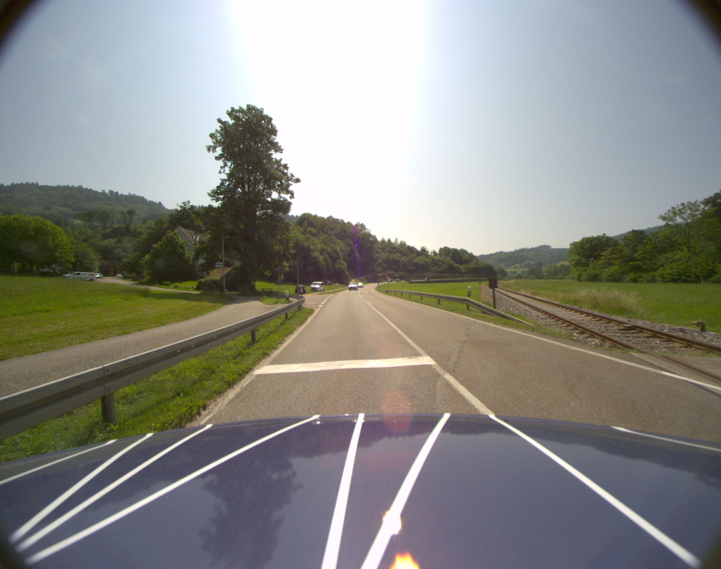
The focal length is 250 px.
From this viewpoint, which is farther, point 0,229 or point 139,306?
point 0,229

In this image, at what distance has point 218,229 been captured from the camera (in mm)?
31882

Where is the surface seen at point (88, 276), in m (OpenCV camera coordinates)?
(-59.20, -2.31, 54.92)

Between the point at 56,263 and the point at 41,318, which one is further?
the point at 56,263

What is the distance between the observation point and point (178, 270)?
185 ft

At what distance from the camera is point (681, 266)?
48.3 meters

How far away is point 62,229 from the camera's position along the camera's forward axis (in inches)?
2044

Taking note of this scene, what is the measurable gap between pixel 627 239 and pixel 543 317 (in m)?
81.5

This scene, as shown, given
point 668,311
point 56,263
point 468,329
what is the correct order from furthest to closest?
1. point 56,263
2. point 668,311
3. point 468,329

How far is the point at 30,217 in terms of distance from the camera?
4824 centimetres

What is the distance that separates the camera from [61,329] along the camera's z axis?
25.7ft

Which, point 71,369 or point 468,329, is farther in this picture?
point 468,329

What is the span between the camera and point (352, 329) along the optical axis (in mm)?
9115

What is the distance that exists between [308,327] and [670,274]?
7465 cm

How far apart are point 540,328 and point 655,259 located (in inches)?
3187

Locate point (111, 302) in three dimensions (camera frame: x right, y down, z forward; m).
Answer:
(-13.79, 0.85, 13.96)

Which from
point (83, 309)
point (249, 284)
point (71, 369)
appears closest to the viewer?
point (71, 369)

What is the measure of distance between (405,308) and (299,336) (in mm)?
8941

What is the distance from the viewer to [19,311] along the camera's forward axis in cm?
982

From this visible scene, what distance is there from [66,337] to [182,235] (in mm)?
67748

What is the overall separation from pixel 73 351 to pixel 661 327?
59.0 ft

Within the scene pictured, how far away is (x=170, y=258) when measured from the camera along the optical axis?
57.9 meters

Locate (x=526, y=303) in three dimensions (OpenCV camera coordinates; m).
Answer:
(12.67, 1.26, 19.52)
